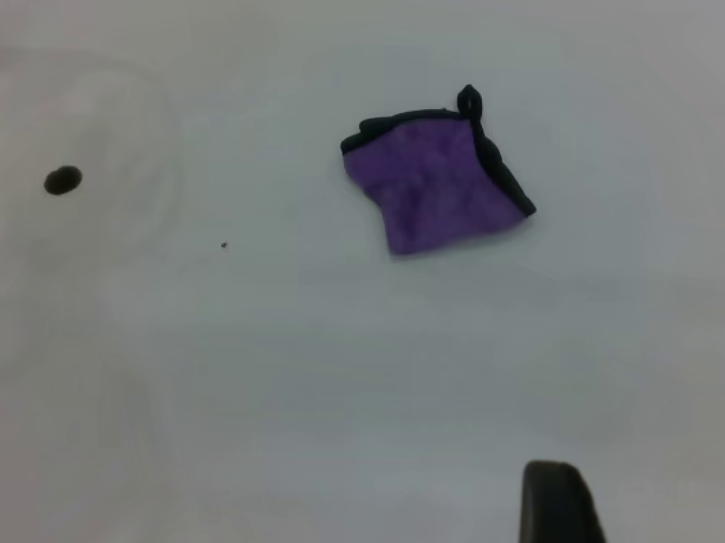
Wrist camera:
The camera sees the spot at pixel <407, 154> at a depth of 0.611 m.
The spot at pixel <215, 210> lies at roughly 0.611 m from the camera.
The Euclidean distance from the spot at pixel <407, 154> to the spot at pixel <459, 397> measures 0.195 m.
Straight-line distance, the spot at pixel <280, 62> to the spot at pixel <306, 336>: 0.264 m.
